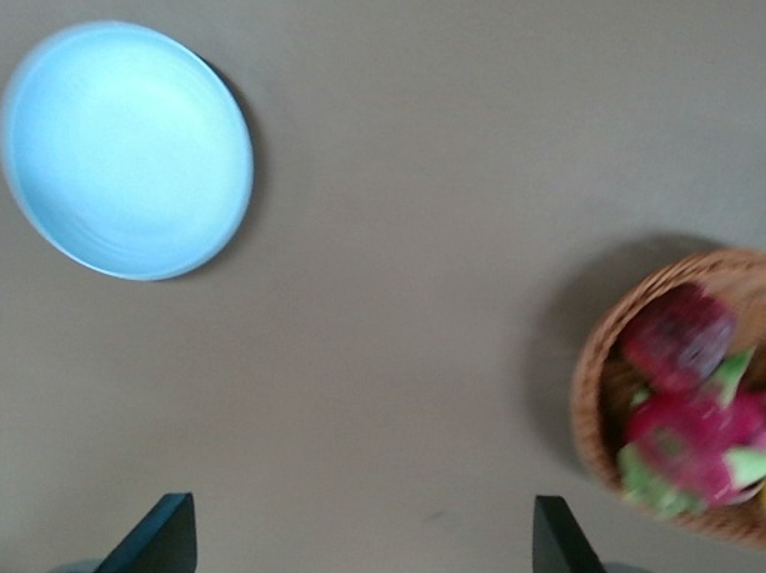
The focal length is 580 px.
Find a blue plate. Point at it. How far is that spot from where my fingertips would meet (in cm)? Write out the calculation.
Where the fingertips would meet: at (364, 528), depth: about 16.4 cm
Blue plate: at (126, 157), depth: about 47.7 cm
Ahead = object depth - fingertip depth = 47.7 - 16.4 = 31.3 cm
Right of the fingertips: about -21.8 cm
Down from the fingertips: about -19.1 cm
Total distance = sqrt(ahead^2 + right^2 + down^2) = sqrt(31.3^2 + (-21.8)^2 + (-19.1)^2) = 42.7 cm
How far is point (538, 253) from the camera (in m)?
0.504
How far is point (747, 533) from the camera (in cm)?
50.4
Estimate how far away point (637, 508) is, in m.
0.572
